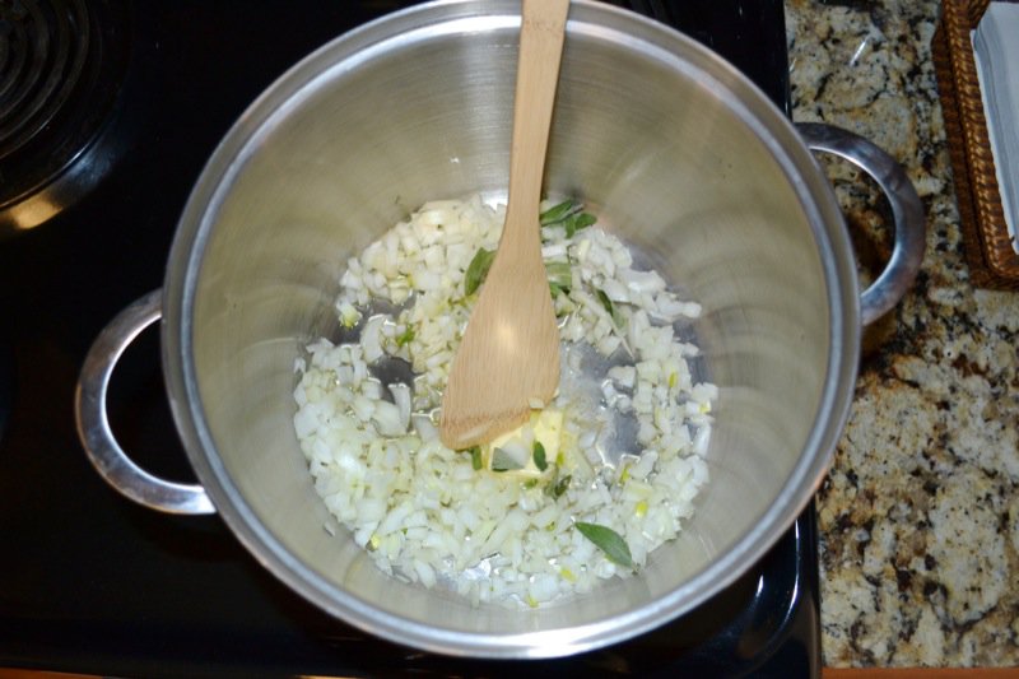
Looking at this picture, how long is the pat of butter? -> 42 millimetres
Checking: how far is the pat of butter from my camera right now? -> 718 millimetres
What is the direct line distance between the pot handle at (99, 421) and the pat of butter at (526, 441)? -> 212 millimetres
